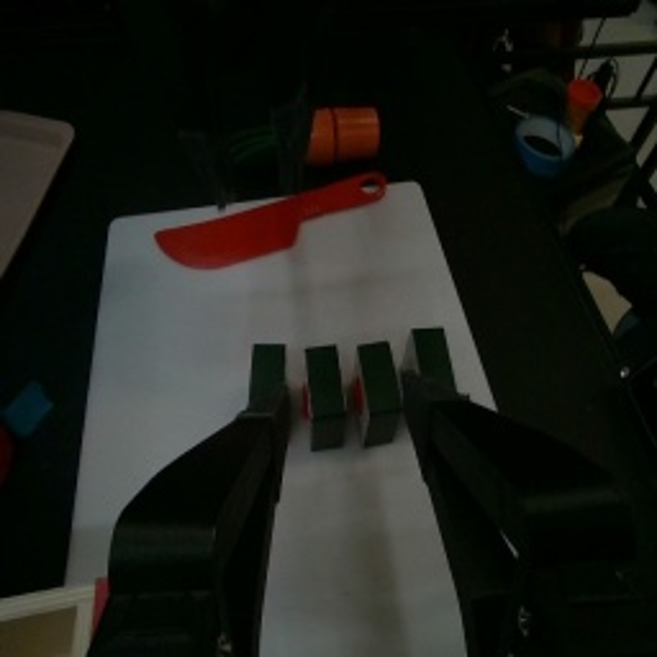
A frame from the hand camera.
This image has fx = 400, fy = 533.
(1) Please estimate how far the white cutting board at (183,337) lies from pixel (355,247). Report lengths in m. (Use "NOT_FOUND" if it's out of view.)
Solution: 0.138
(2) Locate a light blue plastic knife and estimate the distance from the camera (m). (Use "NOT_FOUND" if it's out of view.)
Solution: NOT_FOUND
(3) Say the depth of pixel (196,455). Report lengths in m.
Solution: 0.094
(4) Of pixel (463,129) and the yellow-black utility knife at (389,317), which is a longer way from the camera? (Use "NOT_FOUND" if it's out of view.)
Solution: NOT_FOUND
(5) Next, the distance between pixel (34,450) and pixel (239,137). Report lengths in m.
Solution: 0.239
